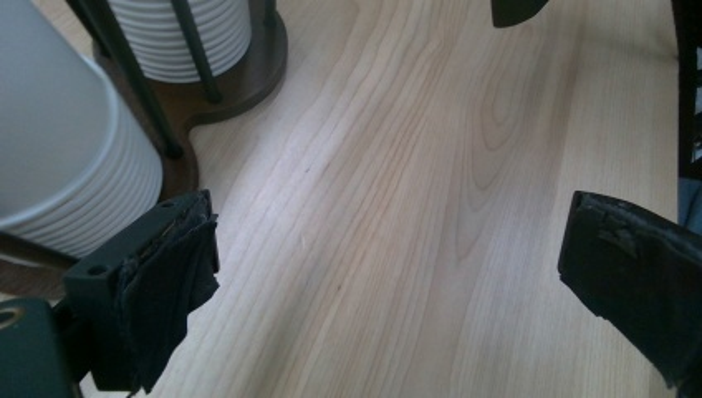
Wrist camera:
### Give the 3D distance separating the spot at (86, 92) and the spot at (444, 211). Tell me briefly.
~6.6 in

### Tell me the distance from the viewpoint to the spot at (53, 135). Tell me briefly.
It's about 4.1 in away.

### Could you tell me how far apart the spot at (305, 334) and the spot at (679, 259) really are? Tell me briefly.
They're about 5.5 in apart.

